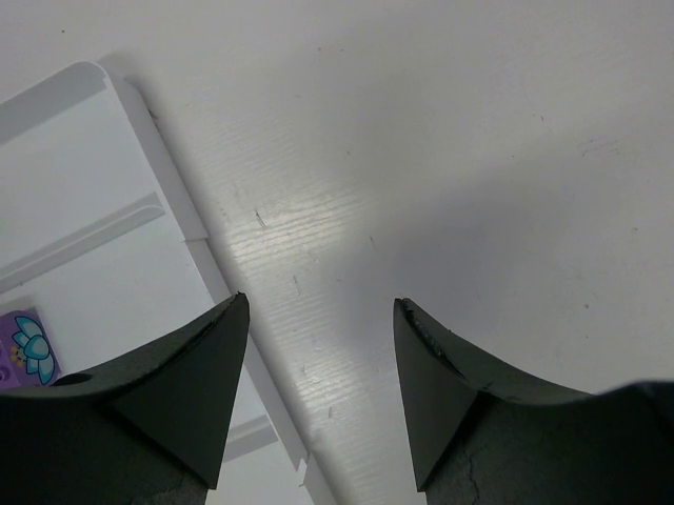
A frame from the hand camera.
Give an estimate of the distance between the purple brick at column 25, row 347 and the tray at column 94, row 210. 4 inches
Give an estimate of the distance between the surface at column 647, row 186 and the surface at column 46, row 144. 17 inches
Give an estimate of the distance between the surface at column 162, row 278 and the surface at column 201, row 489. 9 inches
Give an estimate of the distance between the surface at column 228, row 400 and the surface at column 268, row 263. 7 inches
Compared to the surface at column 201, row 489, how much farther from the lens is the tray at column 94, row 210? 8 inches
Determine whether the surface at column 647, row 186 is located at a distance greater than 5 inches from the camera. yes
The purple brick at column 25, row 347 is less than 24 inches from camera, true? yes
